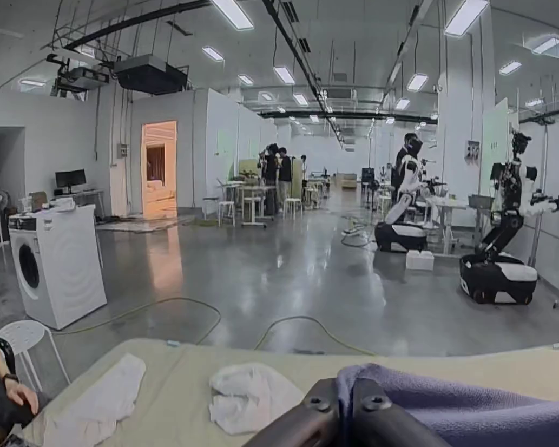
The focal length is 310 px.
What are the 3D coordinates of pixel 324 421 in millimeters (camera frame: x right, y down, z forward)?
(11, 56, 75)

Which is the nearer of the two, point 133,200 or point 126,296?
point 126,296

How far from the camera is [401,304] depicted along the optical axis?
232.0 cm

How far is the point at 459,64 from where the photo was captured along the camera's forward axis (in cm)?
477.5

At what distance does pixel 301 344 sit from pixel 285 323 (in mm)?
329

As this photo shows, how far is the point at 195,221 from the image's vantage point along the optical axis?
6214 mm

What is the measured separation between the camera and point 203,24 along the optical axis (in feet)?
19.121

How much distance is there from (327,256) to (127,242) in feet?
10.751

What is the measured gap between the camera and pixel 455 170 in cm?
503.0

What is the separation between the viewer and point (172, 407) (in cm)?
69.8

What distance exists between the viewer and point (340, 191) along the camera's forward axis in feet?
22.029

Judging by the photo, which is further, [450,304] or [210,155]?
[210,155]

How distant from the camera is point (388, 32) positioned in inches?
223.90

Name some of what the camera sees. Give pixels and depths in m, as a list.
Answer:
- pale sheet (174, 422): 0.644 m

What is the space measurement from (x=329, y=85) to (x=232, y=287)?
20.949 feet

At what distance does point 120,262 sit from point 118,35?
5396 mm

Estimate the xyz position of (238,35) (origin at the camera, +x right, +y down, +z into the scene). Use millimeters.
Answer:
(-1091, -4203, 6148)

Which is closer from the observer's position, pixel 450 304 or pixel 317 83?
pixel 450 304
